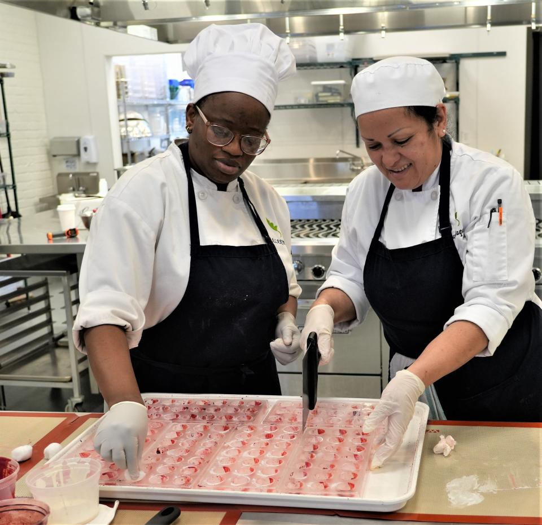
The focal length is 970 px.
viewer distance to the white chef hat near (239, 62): 2.10 m
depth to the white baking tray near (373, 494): 1.73 m
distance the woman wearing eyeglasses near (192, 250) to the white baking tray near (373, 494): 0.69 m
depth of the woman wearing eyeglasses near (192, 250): 2.13 m
